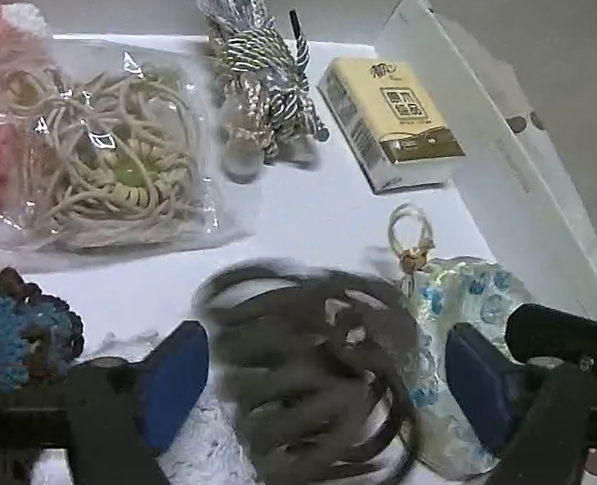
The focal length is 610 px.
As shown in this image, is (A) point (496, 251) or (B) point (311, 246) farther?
(A) point (496, 251)

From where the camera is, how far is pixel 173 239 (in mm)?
238

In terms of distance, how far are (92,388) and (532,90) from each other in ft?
1.550

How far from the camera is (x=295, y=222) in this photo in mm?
276

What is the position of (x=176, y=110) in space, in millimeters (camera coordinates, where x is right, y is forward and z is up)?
(-48, 233, 51)

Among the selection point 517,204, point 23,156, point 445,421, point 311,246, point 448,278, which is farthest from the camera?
point 517,204

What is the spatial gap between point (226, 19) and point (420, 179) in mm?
130

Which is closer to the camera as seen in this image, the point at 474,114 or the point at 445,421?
the point at 445,421

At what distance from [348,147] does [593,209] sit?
230 millimetres

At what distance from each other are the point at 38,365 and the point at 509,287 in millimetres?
192

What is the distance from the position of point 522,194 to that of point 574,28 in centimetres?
40.5

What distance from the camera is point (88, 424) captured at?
84 millimetres

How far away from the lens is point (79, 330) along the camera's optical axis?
18.1 cm

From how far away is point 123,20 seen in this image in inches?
11.16

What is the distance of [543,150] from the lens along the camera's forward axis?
1.193 feet

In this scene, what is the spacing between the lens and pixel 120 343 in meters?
0.212

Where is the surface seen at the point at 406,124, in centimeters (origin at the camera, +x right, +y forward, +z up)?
(5.5, 30.6, 6.0)

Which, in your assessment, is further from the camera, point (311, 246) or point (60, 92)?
point (311, 246)

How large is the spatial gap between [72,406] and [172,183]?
14.8 cm

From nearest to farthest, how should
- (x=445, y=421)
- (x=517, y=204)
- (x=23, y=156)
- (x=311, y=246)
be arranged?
1. (x=23, y=156)
2. (x=445, y=421)
3. (x=311, y=246)
4. (x=517, y=204)

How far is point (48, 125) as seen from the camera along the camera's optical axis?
0.660ft

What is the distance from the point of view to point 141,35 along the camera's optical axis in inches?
11.58

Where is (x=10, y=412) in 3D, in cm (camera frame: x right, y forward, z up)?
(-4.5, 8.6, -2.7)
